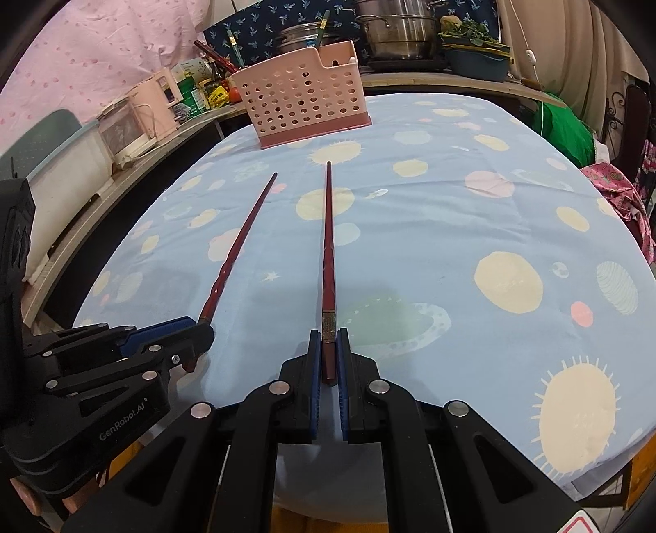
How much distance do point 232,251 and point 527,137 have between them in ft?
1.356

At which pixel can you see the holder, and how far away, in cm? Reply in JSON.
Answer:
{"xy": [303, 94], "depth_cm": 29.9}

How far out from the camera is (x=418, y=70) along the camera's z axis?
1.998ft

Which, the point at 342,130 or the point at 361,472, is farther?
the point at 342,130

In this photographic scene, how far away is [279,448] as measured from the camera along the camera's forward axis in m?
0.099

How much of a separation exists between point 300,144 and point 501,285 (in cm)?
31.8

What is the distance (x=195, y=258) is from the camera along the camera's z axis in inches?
8.52

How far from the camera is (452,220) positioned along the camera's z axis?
0.167 m

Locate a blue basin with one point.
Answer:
(475, 61)

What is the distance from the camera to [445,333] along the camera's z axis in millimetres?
118

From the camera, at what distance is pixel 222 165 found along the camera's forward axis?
37.9 centimetres

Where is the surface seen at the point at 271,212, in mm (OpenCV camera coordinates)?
(-55, -60, 230)

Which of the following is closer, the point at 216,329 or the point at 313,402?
the point at 313,402

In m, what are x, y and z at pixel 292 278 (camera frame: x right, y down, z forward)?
(-0.025, 0.002, 0.169)

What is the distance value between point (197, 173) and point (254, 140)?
0.129 m

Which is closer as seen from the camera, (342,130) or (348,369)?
(348,369)

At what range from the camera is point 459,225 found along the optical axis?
16.3 cm

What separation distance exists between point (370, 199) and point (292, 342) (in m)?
0.134

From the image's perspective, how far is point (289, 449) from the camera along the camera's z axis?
0.322ft
